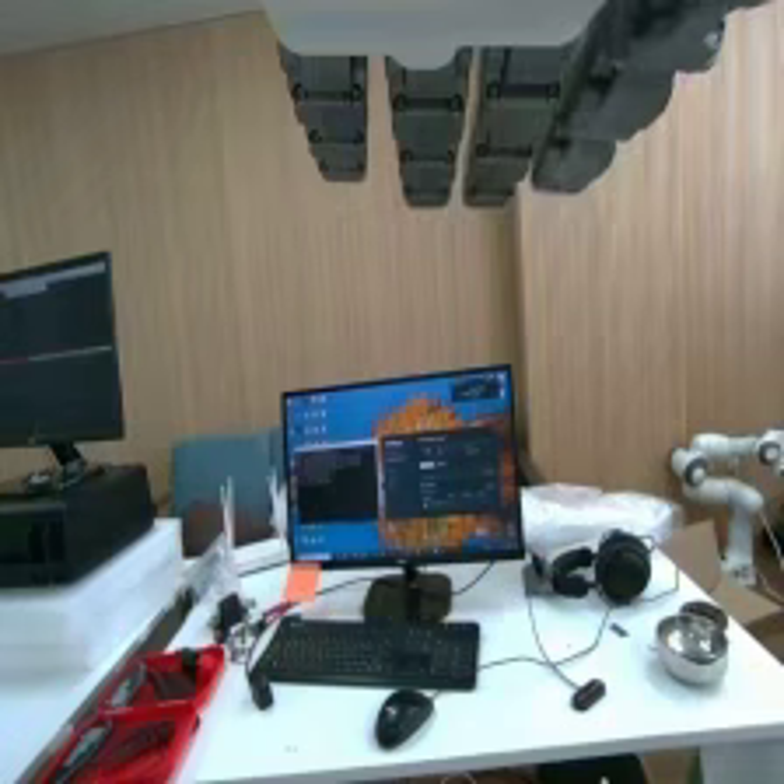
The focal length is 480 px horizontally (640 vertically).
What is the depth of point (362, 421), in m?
1.128
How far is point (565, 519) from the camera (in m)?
1.120
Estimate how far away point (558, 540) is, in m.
1.132
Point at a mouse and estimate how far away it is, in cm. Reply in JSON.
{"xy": [404, 715], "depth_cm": 77.2}
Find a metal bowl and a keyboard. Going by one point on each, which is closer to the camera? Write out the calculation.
Metal bowl: at (694, 649), depth: about 80.2 cm
Keyboard: at (369, 652), depth: about 95.4 cm
Comparison: 80.2 < 95.4
Answer: metal bowl
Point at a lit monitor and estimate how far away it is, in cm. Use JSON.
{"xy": [404, 474], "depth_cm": 110.5}
